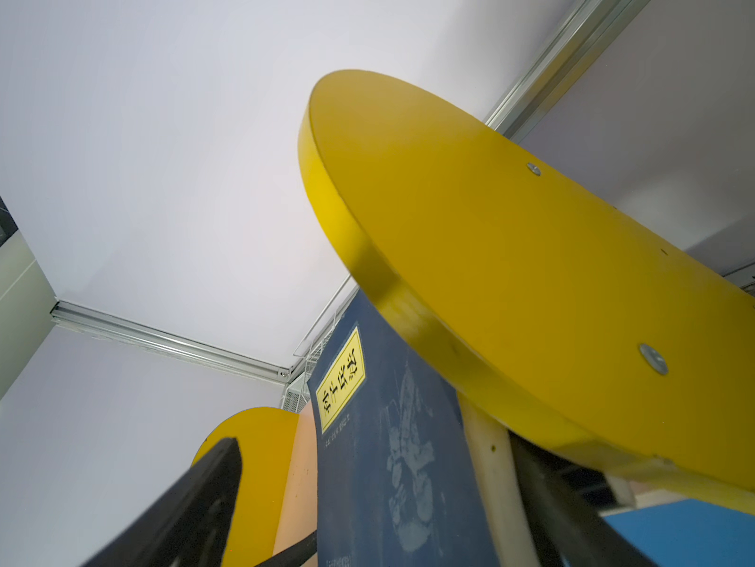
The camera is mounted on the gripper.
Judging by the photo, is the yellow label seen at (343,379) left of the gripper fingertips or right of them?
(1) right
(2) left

(2)

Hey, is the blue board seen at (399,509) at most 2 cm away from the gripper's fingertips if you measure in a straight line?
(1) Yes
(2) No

(2)

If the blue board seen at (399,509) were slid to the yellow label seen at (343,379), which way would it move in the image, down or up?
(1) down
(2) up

(2)

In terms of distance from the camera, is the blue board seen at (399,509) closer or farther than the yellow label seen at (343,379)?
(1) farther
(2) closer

(2)

